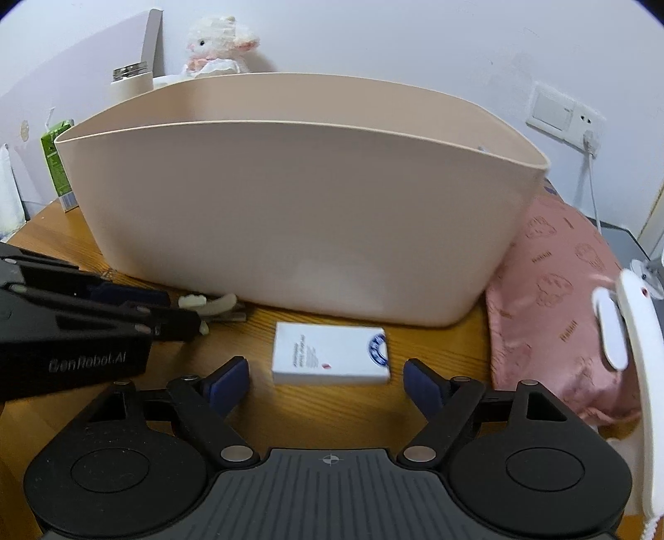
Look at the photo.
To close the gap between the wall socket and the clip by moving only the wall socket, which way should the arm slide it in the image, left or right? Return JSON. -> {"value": "left"}
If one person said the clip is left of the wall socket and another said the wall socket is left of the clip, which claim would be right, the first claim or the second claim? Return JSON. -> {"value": "the first claim"}
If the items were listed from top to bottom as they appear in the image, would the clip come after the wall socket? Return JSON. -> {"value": "yes"}
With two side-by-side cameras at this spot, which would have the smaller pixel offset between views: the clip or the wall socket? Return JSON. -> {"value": "the wall socket"}
